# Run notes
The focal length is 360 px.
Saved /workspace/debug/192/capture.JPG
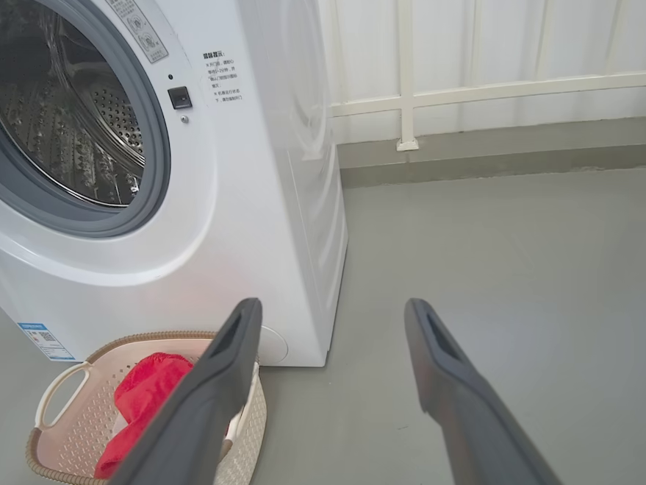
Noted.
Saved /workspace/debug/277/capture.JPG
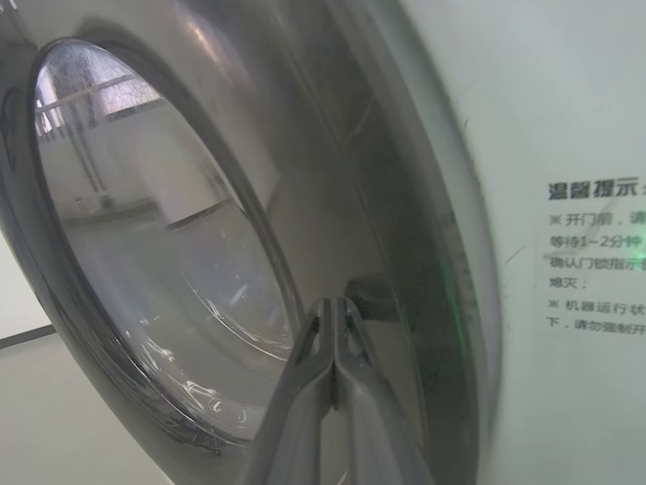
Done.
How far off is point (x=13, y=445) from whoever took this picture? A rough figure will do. 79 centimeters
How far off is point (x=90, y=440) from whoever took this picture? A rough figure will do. 76 centimeters
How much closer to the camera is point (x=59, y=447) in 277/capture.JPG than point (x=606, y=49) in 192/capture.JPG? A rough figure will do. 23 centimeters
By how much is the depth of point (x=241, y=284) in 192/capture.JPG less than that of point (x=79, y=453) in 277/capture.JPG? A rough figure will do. 25 centimeters
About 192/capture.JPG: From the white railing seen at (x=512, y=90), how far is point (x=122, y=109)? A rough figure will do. 103 centimeters
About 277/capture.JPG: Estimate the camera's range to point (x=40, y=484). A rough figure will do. 68 centimeters
